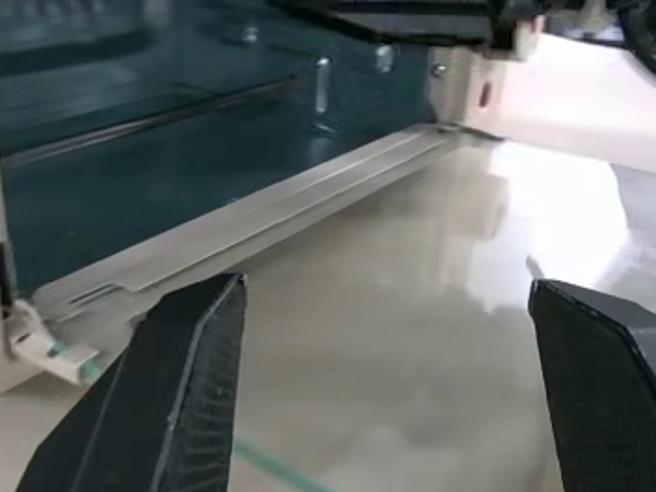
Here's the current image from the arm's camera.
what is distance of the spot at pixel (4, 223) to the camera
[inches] That's 7.4in.
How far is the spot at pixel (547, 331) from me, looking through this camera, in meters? It's about 0.098m away.
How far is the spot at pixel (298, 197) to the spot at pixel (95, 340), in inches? I get 4.5in.
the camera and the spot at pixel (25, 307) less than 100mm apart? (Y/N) N.
